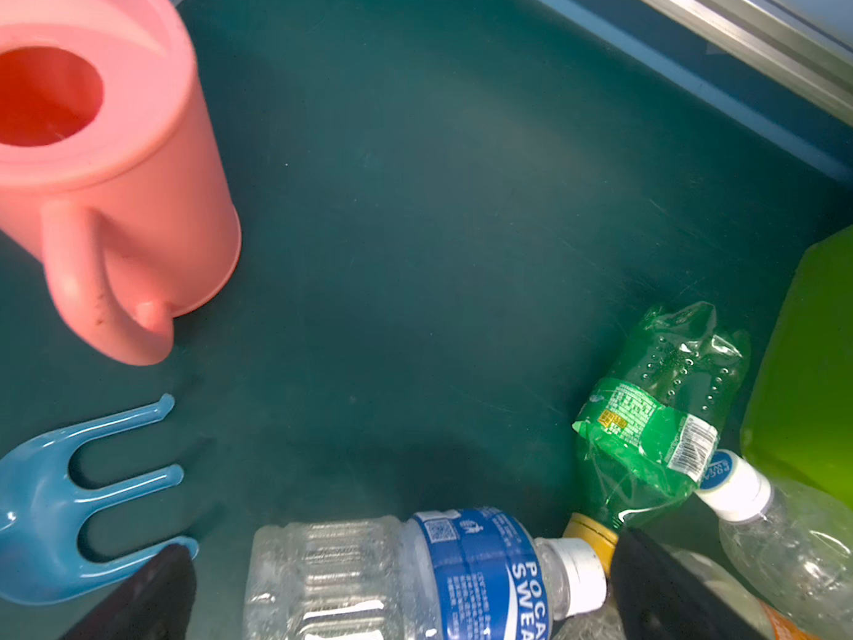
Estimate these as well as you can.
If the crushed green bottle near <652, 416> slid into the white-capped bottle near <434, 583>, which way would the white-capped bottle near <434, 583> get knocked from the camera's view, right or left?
Left
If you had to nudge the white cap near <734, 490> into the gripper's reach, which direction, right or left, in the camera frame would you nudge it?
Left
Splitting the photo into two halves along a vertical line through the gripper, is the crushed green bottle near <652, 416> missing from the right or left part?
Left
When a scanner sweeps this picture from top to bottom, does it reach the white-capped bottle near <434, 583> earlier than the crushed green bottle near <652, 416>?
No
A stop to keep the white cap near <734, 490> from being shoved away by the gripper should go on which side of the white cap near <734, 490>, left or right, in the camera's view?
Right
